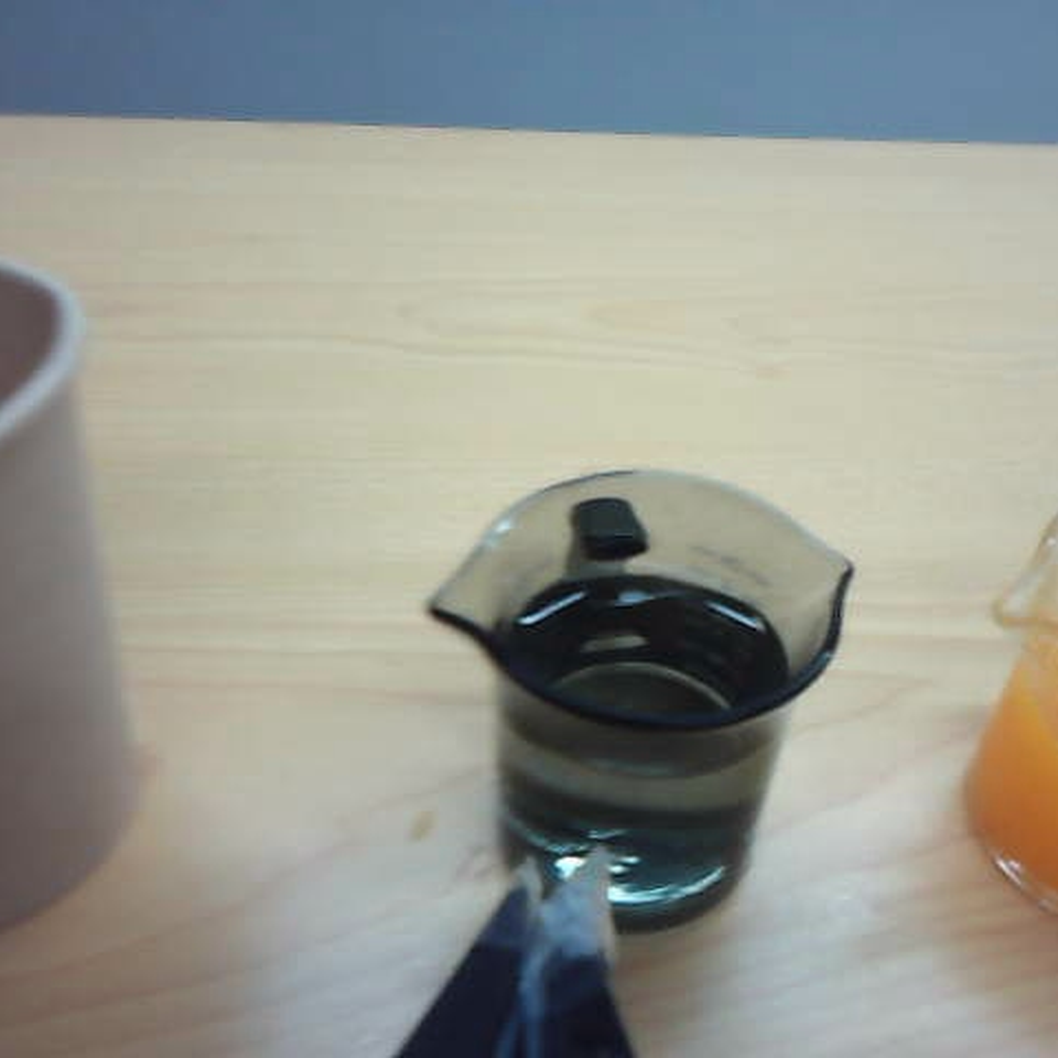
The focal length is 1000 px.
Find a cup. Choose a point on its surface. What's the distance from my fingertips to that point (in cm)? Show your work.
Where the fingertips would meet: at (535, 932), depth ≈ 9.5 cm
Cup: at (25, 783), depth ≈ 15.2 cm
Ahead = object depth - fingertip depth = 15.2 - 9.5 = 5.7 cm
Right of the fingertips ≈ -8.3 cm
Down from the fingertips ≈ 0.0 cm
Total distance = √(ahead² + right² + down²) = √(5.7² + (-8.3)² + 0.0²) = 10.1 cm
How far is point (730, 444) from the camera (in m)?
0.299
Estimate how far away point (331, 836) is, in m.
0.185
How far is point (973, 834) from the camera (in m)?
0.196
